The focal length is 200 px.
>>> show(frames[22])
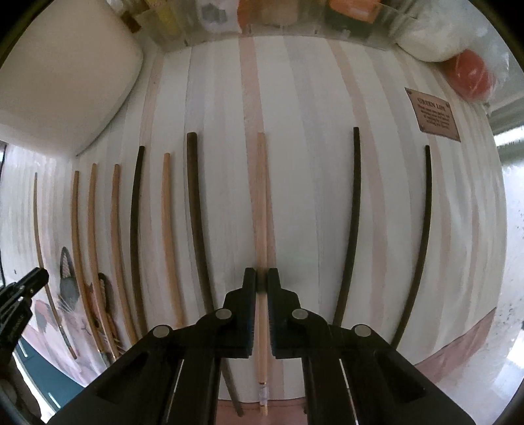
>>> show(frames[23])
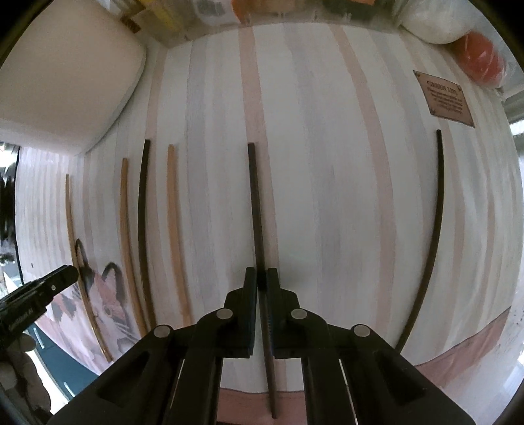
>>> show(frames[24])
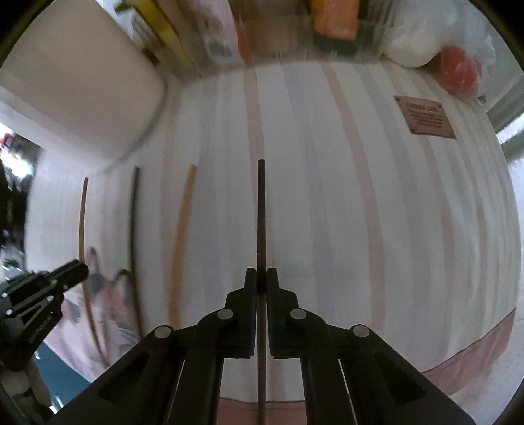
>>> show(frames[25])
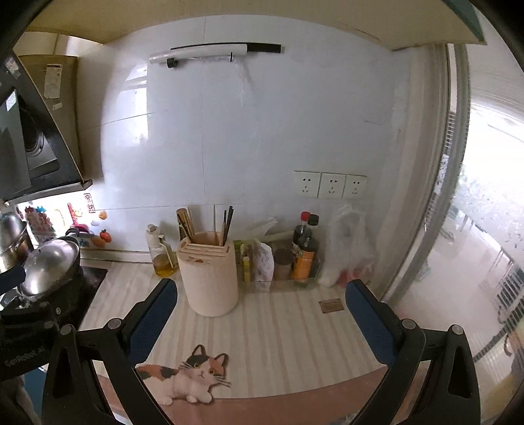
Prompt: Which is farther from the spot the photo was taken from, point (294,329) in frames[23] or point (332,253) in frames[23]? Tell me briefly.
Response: That would be point (332,253) in frames[23].

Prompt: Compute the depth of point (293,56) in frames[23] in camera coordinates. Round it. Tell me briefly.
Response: Around 12 cm.

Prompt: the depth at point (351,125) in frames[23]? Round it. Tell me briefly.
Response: Its depth is about 12 cm.

